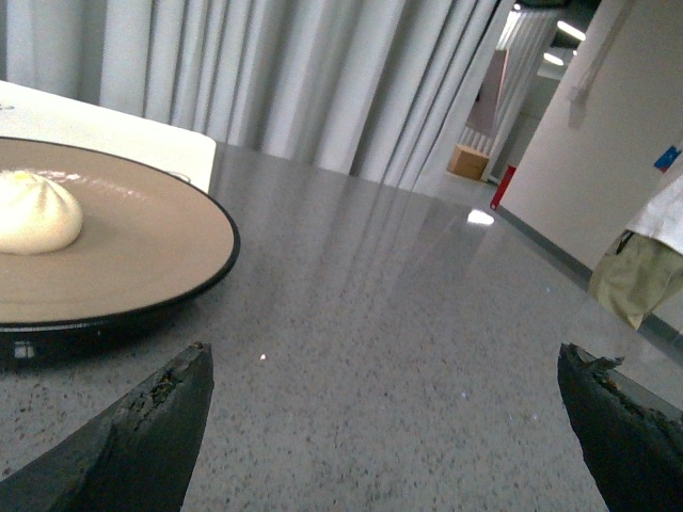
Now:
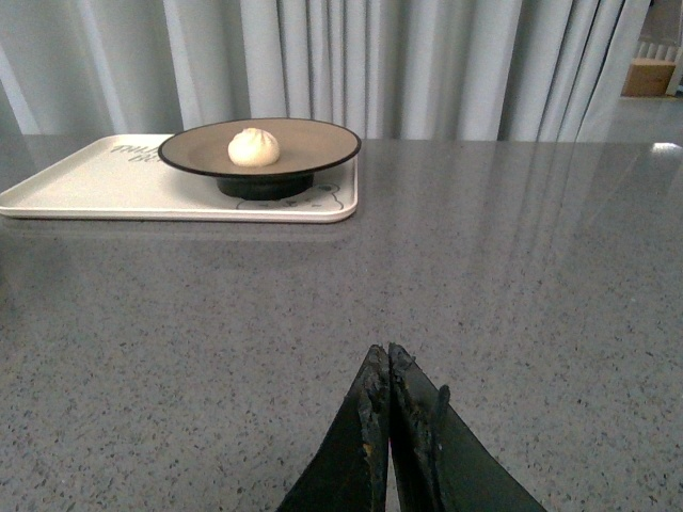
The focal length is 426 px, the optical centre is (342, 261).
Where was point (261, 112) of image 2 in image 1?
[115, 86]
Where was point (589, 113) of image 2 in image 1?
[425, 169]
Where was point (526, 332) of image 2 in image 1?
[350, 334]
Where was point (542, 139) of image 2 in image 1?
[386, 182]
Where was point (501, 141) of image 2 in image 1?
[352, 176]
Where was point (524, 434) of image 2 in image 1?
[336, 419]
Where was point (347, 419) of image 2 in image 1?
on the gripper
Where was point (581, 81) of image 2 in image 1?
[422, 140]
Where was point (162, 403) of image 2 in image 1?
out of view
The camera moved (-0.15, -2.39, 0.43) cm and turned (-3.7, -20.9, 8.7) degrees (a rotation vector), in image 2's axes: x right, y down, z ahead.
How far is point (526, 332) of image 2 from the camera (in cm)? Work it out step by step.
In image 1: (350, 334)
Lens distortion: small
Without the rotation = (350, 334) rotated by (3.7, 20.9, -8.7) degrees = (523, 296)
Disparity in y = 296 − 332 = -36 px
Pixels from centre = 296 − 261 = 35 px
Depth = (focal length × move down − pixels from centre × move ahead) / disparity = (426 × (-2.39) − 35 × 0.43) / (-36) = (-1018.14 − 15.05) / (-36) = -1033.19 / (-36) = 28.7 cm
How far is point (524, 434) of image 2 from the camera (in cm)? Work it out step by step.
In image 1: (336, 419)
Lens distortion: small
Without the rotation = (336, 419) rotated by (3.7, 20.9, -8.7) degrees = (520, 385)
Disparity in y = 385 − 434 = -49 px
Pixels from centre = 385 − 261 = 124 px
Depth = (focal length × move down − pixels from centre × move ahead) / disparity = (426 × (-2.39) − 124 × 0.43) / (-49) = (-1018.14 − 53.32) / (-49) = -1071.46 / (-49) = 21.9 cm
